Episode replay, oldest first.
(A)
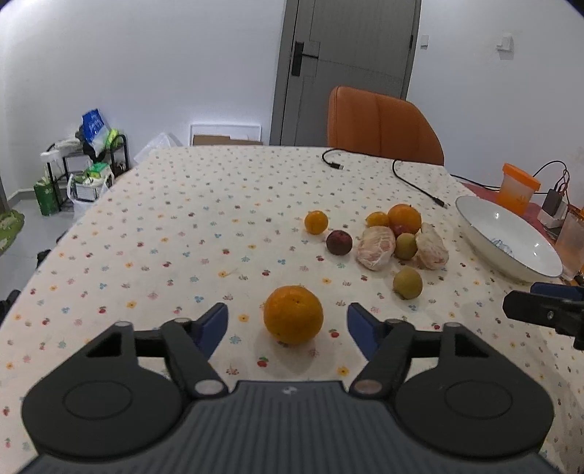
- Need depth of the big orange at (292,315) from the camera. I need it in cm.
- Looks like 16cm.
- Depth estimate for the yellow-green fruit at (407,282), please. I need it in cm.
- I'd estimate 22cm.
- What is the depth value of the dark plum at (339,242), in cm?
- Roughly 26cm from the viewpoint.
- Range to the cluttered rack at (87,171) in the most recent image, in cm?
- Maybe 129cm.
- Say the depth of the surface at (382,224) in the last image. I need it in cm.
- Around 30cm.
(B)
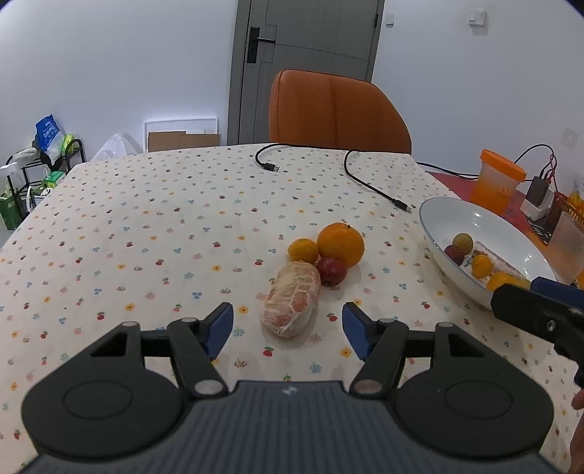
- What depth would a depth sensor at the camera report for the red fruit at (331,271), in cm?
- 21cm.
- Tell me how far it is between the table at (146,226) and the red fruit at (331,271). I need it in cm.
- I get 19cm.
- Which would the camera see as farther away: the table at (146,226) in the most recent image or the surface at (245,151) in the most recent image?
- The surface at (245,151) in the most recent image is further.
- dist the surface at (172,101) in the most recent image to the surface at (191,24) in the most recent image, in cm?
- Straight line: 49cm.
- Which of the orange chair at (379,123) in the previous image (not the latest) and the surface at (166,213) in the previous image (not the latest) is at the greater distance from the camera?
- Looks like the orange chair at (379,123) in the previous image (not the latest).
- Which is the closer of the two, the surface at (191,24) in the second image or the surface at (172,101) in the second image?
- The surface at (191,24) in the second image is in front.
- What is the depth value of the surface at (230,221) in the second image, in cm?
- Estimated at 28cm.
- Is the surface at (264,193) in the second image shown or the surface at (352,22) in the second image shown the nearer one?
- The surface at (264,193) in the second image shown.
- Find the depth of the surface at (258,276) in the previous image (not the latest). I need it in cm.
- It's roughly 23cm from the lens.
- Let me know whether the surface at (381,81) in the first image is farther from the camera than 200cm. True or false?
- false
